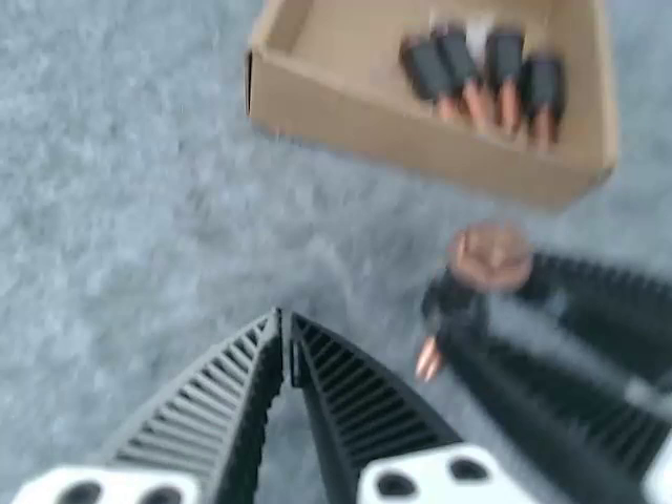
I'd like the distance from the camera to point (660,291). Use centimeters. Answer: 12.1 centimeters
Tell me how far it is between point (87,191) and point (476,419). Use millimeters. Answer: 159 millimeters
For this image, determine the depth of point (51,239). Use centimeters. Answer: 16.7 centimeters
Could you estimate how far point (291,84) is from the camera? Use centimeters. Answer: 17.9 centimeters
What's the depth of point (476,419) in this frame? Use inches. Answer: 6.0 inches
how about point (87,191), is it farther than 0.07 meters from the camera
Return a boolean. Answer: true
